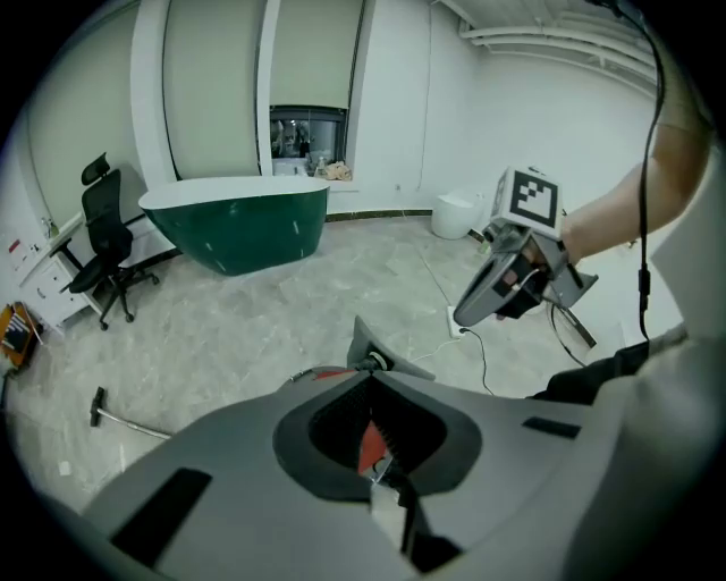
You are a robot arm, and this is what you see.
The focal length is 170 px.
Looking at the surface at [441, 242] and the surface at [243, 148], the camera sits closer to the surface at [243, 148].
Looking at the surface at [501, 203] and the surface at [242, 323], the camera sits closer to the surface at [501, 203].
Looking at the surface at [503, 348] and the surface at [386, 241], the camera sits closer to the surface at [503, 348].
